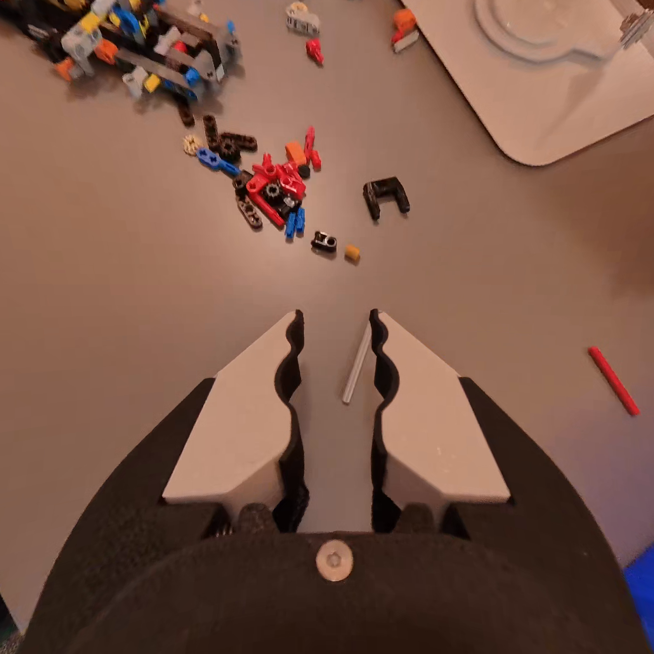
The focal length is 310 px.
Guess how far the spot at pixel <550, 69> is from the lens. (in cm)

The spot at pixel <550, 69> sits about 24.4 cm away.

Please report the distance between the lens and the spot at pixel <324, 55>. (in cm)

That's 23.5 cm.

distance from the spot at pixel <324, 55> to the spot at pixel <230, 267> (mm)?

approx 172 mm

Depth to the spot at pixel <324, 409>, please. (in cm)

17.6 cm or so.

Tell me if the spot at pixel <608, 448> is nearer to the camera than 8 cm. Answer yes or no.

No.

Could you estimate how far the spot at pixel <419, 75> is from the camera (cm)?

Depth: 23.7 cm.

